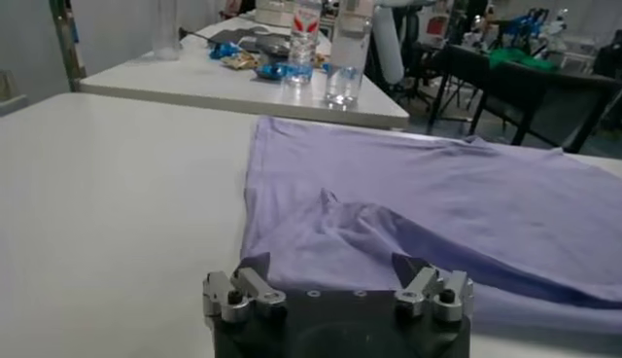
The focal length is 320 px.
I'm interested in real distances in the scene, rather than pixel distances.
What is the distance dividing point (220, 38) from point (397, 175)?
924 millimetres

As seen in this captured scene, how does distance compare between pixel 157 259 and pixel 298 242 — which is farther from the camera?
pixel 298 242

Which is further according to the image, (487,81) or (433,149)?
(487,81)

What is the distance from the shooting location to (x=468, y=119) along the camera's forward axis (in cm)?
353.9

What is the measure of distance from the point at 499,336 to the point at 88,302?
0.832ft

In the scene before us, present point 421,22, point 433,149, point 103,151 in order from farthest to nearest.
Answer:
1. point 421,22
2. point 433,149
3. point 103,151

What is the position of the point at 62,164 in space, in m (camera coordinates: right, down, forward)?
(-0.239, -0.018, 0.306)

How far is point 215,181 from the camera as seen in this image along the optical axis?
12.56 inches

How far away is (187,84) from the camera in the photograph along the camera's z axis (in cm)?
60.4

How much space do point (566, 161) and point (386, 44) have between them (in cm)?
174.0

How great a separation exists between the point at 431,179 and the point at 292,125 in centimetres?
21.0

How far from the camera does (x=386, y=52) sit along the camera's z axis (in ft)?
6.733

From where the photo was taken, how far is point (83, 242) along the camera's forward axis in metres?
0.225

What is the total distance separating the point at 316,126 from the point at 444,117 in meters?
3.373

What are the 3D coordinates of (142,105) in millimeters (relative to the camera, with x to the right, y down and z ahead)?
(-248, -115, 467)

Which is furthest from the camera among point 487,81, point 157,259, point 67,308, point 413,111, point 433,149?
point 413,111

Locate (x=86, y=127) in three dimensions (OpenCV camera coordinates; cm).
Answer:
(-26.9, -6.7, 38.0)

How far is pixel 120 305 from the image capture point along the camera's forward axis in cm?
18.7

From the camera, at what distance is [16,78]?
568 millimetres

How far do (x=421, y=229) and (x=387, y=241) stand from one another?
35 mm

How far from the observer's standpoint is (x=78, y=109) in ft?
1.390

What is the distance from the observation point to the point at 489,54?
237.9 centimetres

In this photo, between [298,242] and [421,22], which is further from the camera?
[421,22]
